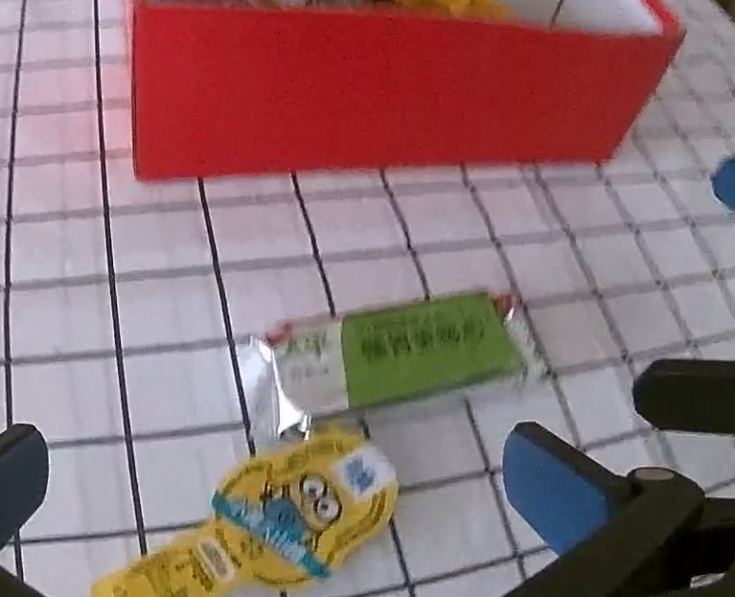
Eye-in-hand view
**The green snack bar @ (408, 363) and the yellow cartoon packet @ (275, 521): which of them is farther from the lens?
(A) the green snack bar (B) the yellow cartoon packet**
A

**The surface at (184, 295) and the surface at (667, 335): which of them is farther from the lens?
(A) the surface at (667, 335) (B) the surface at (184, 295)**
A

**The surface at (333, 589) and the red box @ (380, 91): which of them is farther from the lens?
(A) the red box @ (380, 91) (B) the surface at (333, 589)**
A

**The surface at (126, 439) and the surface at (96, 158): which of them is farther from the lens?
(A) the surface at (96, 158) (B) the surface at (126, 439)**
A

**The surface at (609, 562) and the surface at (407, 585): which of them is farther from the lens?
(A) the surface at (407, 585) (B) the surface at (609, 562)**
A

